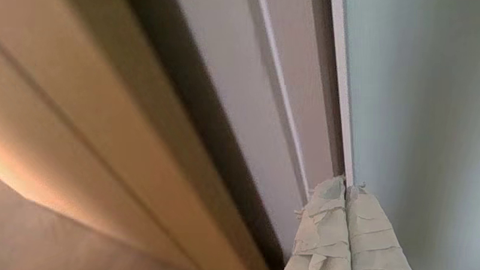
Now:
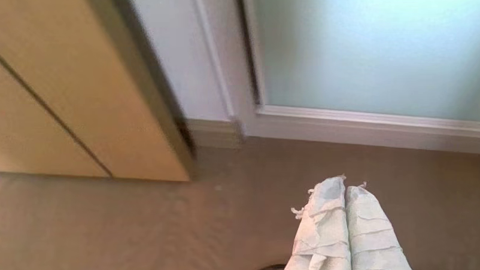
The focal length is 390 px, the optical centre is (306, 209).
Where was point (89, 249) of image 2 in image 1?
out of view
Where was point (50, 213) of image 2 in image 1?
out of view
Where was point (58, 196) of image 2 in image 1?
out of view
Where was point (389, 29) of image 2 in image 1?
out of view
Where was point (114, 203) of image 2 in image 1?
out of view
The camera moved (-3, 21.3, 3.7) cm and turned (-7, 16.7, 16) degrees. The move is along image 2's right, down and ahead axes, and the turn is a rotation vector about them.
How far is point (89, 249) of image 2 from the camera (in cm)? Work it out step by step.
Same point in image 1: out of view, so can't triangulate
Depth by eye ≈ 72.4 cm
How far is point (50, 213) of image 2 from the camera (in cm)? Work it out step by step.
Same point in image 1: out of view, so can't triangulate
Depth by eye ≈ 75.2 cm
